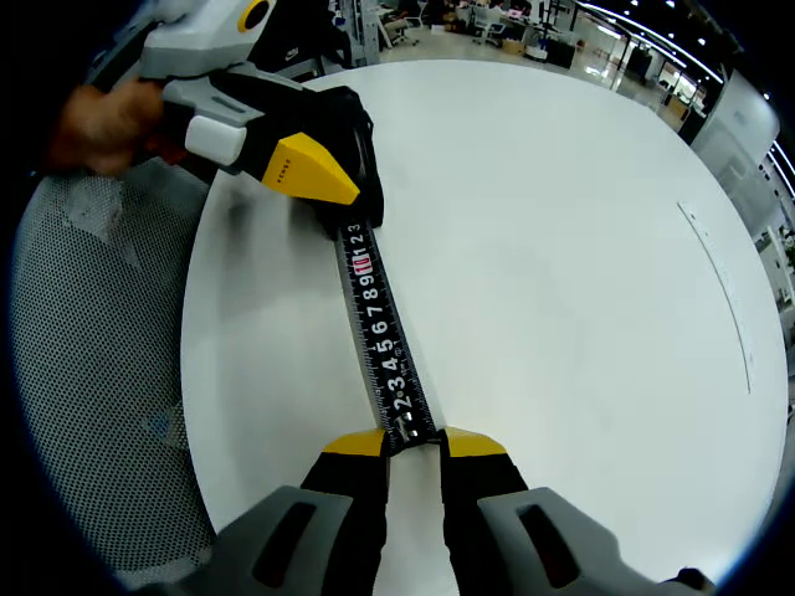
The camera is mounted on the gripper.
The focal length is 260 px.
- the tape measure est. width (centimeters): 2.5
